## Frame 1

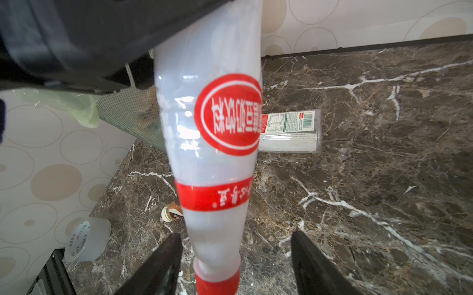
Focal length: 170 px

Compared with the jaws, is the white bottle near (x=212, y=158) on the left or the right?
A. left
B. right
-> A
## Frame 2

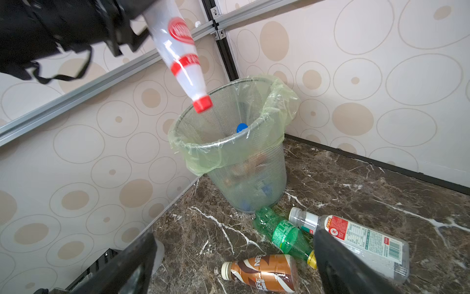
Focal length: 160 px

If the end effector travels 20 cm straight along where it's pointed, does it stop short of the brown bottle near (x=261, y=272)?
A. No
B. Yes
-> A
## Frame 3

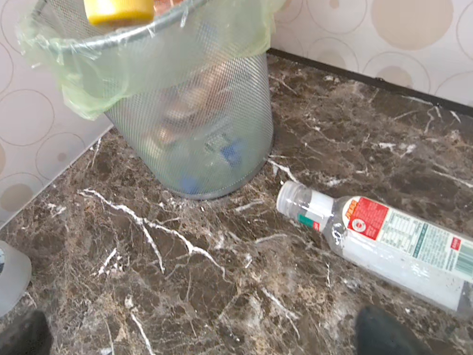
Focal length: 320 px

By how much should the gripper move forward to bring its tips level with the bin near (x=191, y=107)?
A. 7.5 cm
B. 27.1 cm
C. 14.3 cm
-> B
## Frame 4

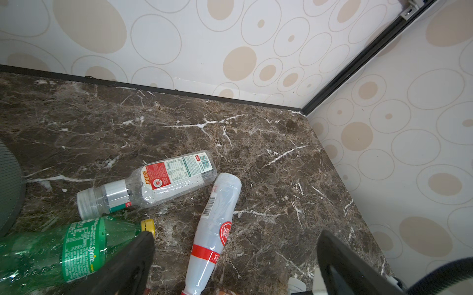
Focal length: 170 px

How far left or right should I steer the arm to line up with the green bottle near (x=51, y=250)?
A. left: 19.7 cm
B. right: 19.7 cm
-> A
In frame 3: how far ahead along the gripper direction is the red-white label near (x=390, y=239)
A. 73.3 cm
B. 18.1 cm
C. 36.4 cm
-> B
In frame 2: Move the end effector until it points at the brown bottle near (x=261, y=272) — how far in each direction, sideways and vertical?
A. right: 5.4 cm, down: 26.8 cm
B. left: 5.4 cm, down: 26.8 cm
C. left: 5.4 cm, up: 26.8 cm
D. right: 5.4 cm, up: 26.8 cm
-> A
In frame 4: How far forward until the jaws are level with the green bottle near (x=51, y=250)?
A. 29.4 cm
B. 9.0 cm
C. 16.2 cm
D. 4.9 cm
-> D
